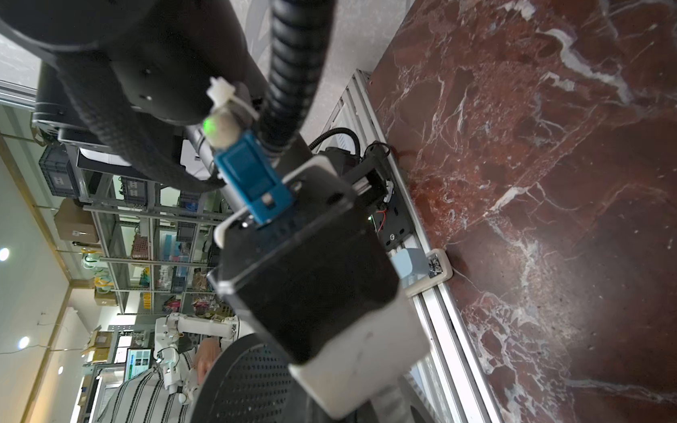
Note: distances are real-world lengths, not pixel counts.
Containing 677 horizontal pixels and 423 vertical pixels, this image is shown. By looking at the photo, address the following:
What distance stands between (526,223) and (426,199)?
0.138m

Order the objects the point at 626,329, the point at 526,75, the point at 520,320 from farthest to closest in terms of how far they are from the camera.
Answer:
the point at 526,75 → the point at 520,320 → the point at 626,329

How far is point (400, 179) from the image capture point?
1.582 feet

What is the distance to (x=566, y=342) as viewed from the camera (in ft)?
0.875

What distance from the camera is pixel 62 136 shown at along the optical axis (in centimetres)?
13.5

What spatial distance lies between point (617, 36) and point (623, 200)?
0.137 m

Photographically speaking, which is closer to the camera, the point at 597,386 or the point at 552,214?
the point at 597,386

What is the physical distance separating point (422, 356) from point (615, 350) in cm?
27.7

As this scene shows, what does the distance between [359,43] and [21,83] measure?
72.8 cm

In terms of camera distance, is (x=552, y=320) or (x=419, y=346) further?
(x=552, y=320)

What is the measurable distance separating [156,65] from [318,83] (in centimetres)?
6.2

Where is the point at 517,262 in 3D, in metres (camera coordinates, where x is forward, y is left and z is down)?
(0.310, -0.187, 0.051)

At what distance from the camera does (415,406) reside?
0.261ft

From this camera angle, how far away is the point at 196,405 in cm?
6.8

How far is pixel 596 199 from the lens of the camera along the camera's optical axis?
0.266 meters

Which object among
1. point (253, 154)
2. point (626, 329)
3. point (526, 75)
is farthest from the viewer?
point (526, 75)

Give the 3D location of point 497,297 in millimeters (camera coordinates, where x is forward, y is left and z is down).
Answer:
(323, -174, 89)

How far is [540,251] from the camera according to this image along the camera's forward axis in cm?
29.5

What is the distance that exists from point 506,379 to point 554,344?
0.202 ft

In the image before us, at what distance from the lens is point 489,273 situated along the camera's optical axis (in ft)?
1.091

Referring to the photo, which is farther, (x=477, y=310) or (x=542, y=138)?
(x=477, y=310)

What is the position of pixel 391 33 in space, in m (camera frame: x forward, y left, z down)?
(0.617, -0.112, -0.365)

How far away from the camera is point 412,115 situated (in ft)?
1.570
